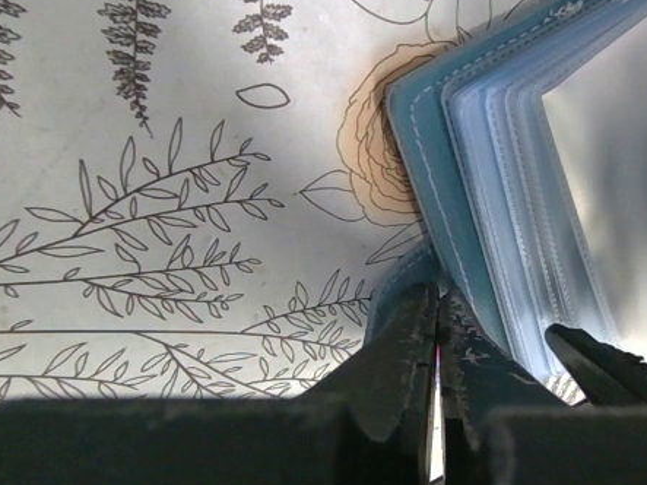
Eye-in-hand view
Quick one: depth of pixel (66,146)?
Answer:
about 10.6 cm
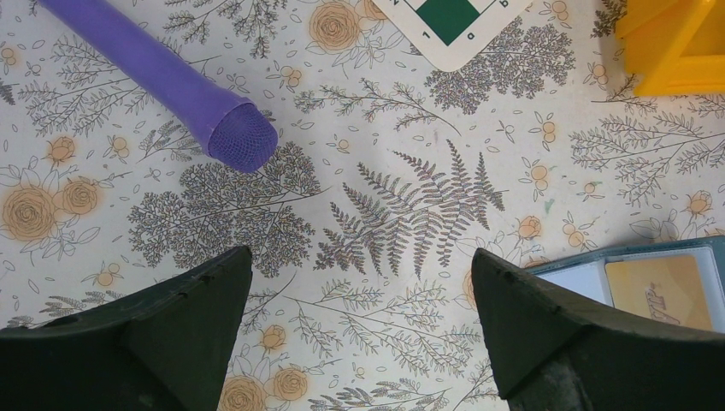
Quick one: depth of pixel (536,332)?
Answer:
about 9.2 cm
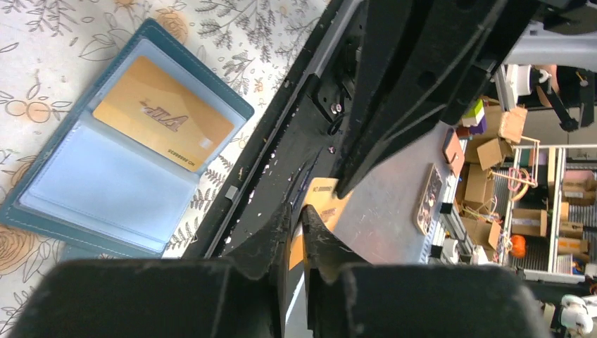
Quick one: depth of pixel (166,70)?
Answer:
about 20.6 cm
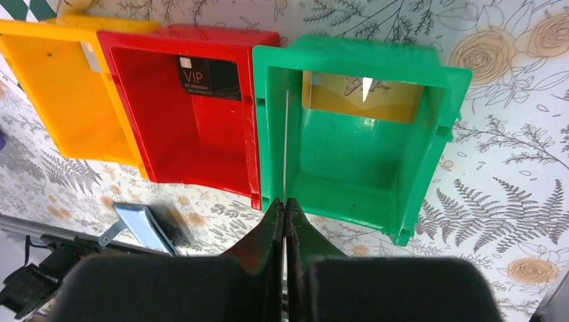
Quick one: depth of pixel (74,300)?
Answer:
about 3.1 cm
